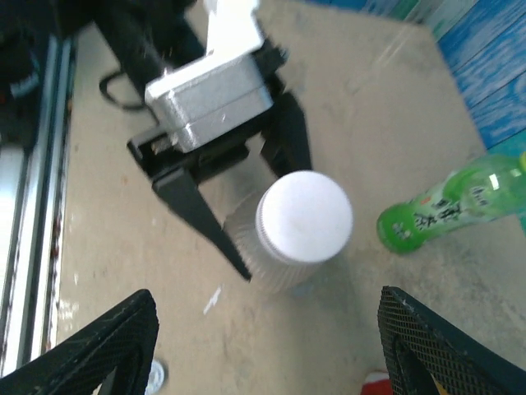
Asked which side of the white cap @ (304, 216) the green bottle @ (486, 191) is on, which answer would be the truth, right or left?
[A] right [B] left
-> [A]
If the arm picks up the white cap @ (304, 216) and sets it down on the green bottle @ (486, 191), is its sideways motion in the image leftward?
[A] yes [B] no
-> [B]
Pulled directly away from the camera, would the green bottle @ (486, 191) lead the way ahead of the white cap @ (304, 216)?
[A] yes [B] no
-> [A]
